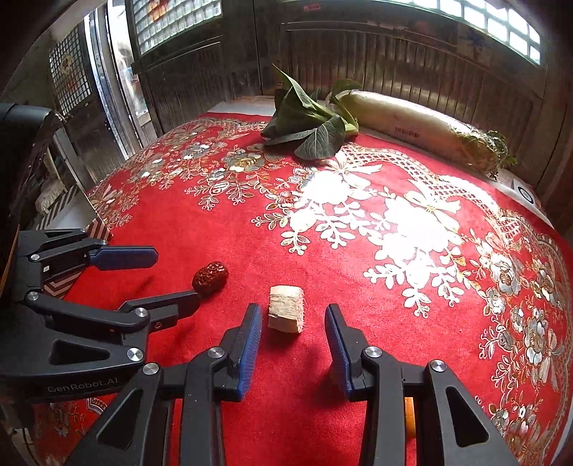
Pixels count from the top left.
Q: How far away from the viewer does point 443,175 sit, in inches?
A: Roughly 9.0 in from the viewpoint.
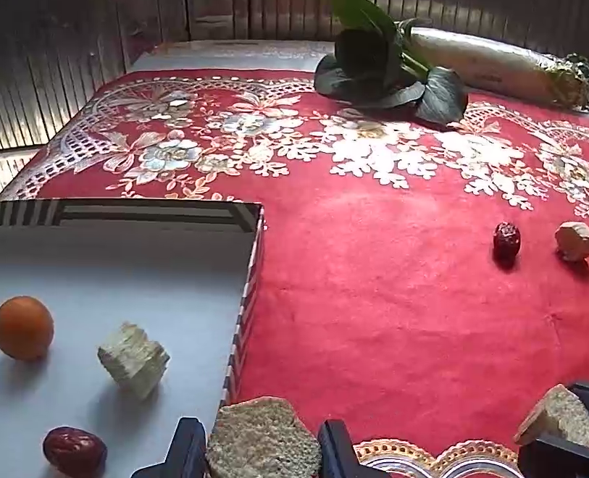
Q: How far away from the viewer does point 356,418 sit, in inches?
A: Roughly 7.3 in from the viewpoint.
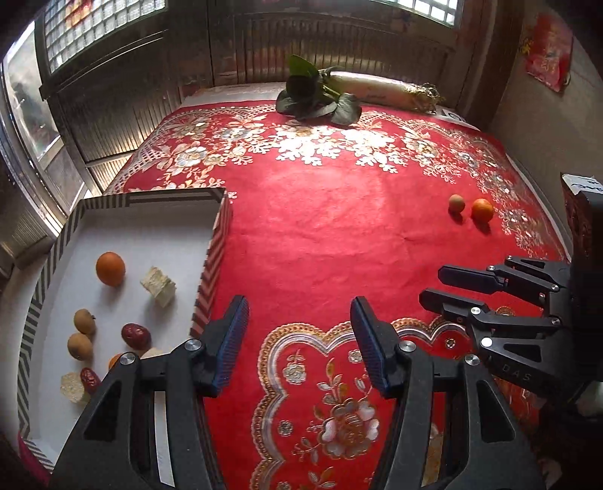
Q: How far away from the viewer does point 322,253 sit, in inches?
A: Roughly 8.4 in from the viewpoint.
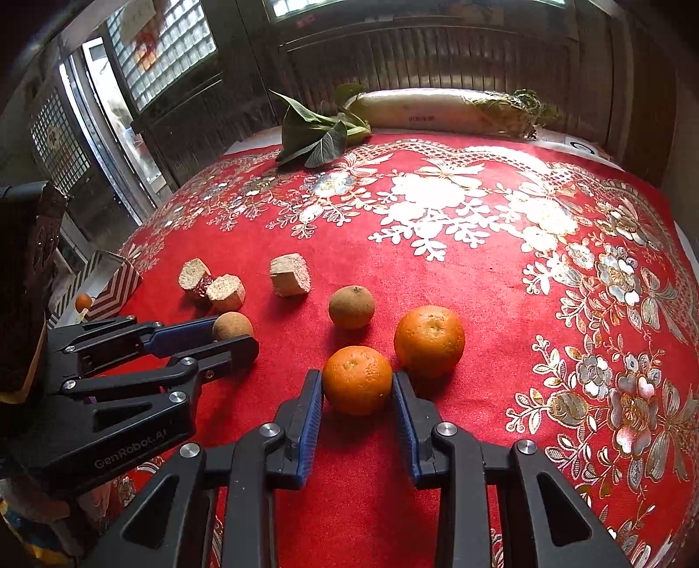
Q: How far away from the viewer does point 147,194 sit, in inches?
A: Roughly 57.3 in from the viewpoint.
